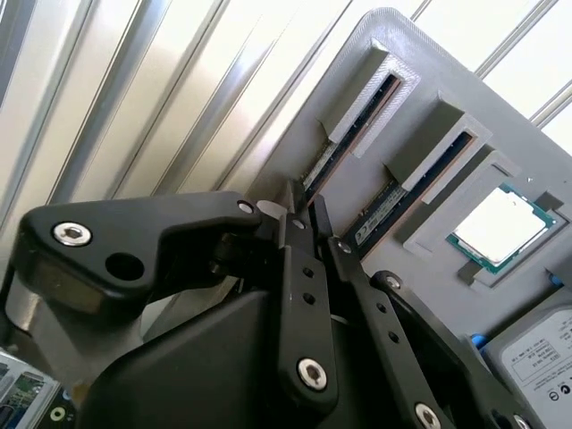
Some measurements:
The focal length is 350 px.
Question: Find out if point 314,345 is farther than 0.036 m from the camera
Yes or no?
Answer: yes

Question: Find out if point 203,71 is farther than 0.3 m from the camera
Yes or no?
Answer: no

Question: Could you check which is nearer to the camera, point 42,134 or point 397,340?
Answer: Going with point 397,340.

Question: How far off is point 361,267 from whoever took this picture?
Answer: Roughly 0.116 m.

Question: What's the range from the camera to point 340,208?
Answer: Roughly 0.170 m from the viewpoint.

